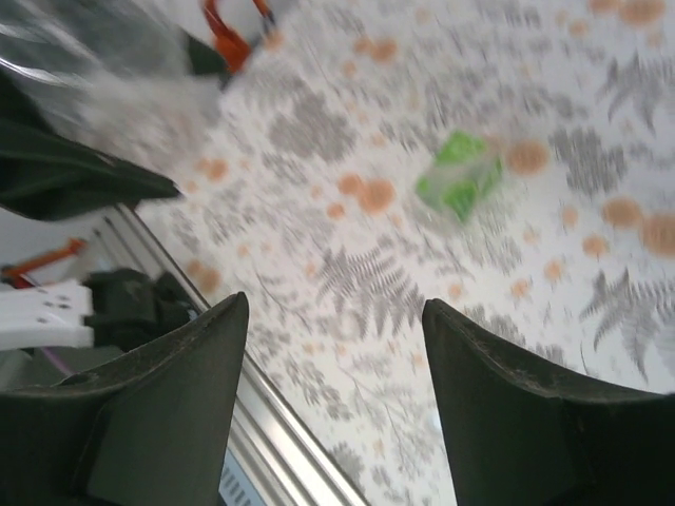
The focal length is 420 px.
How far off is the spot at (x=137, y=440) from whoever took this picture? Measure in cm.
about 6.8 centimeters
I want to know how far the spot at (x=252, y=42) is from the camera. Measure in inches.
about 29.8 inches
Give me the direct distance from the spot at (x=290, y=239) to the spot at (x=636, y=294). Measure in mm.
about 379 millimeters
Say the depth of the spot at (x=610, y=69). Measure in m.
about 0.430 meters
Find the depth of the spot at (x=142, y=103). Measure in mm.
about 169 millimeters
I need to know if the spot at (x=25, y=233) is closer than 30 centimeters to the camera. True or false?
false
